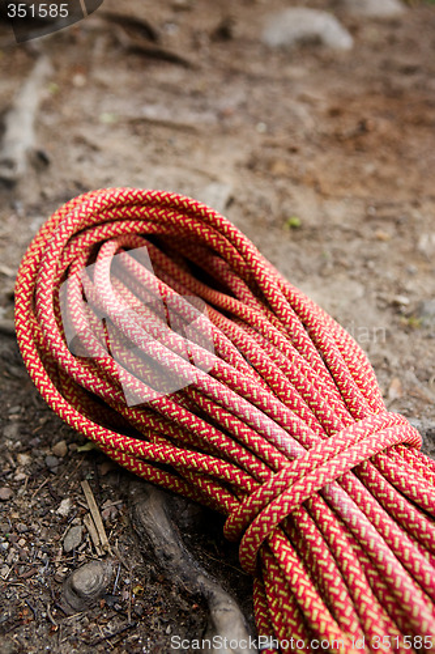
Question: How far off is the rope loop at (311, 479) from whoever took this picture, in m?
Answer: The camera is 0.413 m from the rope loop at (311, 479).

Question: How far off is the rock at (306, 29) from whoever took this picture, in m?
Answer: The camera is 0.928 m from the rock at (306, 29).

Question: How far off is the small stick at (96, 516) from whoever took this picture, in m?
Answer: The camera is 0.471 m from the small stick at (96, 516).

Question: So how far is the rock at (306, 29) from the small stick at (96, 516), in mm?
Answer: Approximately 652 mm.

